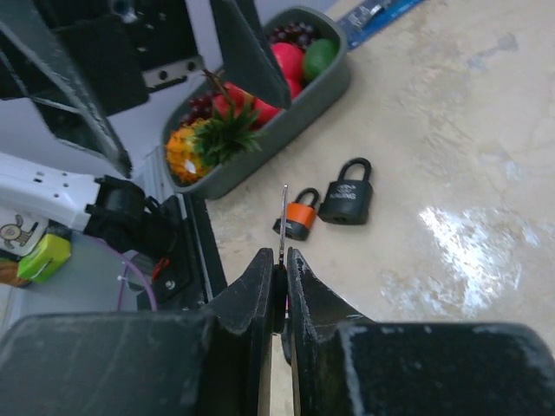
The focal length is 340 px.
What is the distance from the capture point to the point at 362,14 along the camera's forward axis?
56.3cm

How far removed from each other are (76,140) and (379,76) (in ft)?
1.389

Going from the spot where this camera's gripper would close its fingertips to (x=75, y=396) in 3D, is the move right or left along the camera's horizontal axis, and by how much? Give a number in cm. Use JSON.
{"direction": "left", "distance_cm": 1.7}

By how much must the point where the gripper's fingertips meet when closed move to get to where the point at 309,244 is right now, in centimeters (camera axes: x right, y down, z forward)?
(3.2, 2.1, 27.1)

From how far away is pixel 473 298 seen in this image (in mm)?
296

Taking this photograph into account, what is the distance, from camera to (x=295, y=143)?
0.519 metres

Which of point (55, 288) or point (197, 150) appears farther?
point (55, 288)

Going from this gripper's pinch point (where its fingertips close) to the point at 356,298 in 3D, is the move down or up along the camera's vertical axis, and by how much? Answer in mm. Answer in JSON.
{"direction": "down", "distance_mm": 71}

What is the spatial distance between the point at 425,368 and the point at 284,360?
368mm

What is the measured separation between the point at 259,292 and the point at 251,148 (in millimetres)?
375

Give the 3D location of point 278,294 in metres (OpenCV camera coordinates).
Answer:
(-0.002, 0.026, 0.109)

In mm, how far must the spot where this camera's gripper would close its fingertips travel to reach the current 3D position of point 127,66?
144

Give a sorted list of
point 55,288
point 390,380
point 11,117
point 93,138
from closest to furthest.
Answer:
point 390,380
point 93,138
point 11,117
point 55,288

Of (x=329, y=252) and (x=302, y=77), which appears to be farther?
(x=302, y=77)

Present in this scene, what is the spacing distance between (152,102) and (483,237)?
2.074ft

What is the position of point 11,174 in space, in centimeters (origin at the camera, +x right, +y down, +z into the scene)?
(-32.5, -4.6, 40.1)

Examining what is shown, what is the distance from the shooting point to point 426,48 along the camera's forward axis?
46.1 cm

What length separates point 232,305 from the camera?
0.083 m

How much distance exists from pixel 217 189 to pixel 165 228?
0.103 meters

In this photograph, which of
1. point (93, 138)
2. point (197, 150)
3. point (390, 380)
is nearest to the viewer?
point (390, 380)

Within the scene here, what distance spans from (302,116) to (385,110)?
0.378 ft

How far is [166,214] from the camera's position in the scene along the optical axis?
589 millimetres

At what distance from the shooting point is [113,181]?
1.556ft

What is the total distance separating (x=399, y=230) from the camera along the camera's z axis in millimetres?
363

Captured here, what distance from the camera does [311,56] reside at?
1.597 ft

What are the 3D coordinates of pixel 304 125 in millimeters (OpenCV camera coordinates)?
(30, -131, 509)
